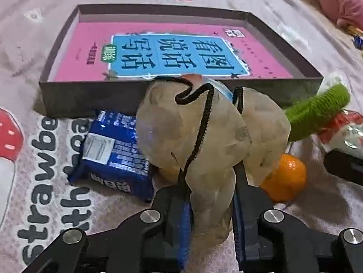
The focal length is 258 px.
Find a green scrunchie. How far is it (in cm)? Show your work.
Position in the image: (319, 105)
Edge pixels: (308, 97), (323, 127)
Span in pixels = √((323 - 308)² + (127 - 97)²) = 34 px
Actual span ≈ 2.7 cm
Distance from the camera = focal length · actual span / span in pixels = 258 · 2.7 / 34 = 20.5 cm
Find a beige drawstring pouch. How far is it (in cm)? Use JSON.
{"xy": [206, 131], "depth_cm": 9.4}
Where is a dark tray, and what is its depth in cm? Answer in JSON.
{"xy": [86, 97], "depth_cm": 20.4}
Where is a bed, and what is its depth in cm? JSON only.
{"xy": [11, 14], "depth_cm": 31.2}
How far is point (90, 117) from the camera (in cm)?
21.3
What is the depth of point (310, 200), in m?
0.195
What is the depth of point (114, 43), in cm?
32.4
